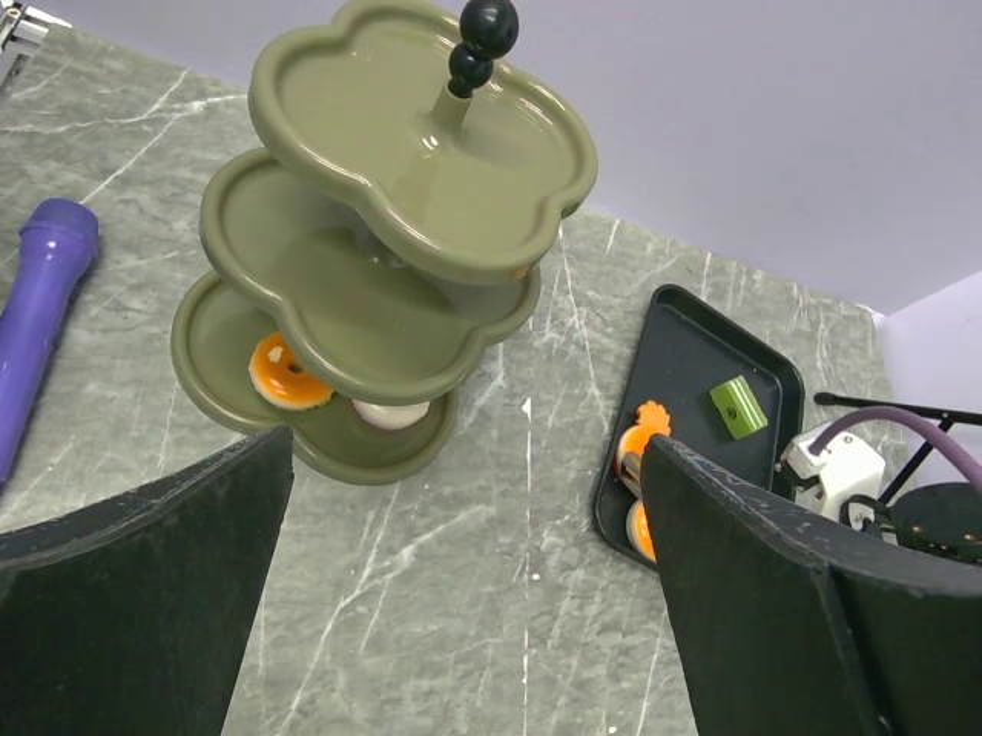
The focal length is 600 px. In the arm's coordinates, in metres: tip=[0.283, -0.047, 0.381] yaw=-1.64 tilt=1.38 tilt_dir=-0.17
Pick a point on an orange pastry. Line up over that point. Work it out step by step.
Orange pastry: at (281, 379)
Where the gripper would land: (276, 597)
Error right in the picture ≈ -0.027 m
Error up in the picture ≈ 0.160 m
Picture right, in the arm's axes = (cos(yaw), sin(yaw)) = (cos(-1.64), sin(-1.64)) = (-0.069, -0.998)
Picture up, in the arm's axes = (-sin(yaw), cos(yaw)) = (0.998, -0.069)
Move = error right × picture right + error up × picture up = -0.027 × (-0.069, -0.998) + 0.160 × (0.998, -0.069) = (0.162, 0.016) m
New position = tip + move = (0.283, -0.047) + (0.162, 0.016) = (0.445, -0.031) m
Length of the move = √(0.162² + 0.016²) = 0.163 m
Already lined up (within 0.02 m)? 0.163 ≥ 0.02, so no
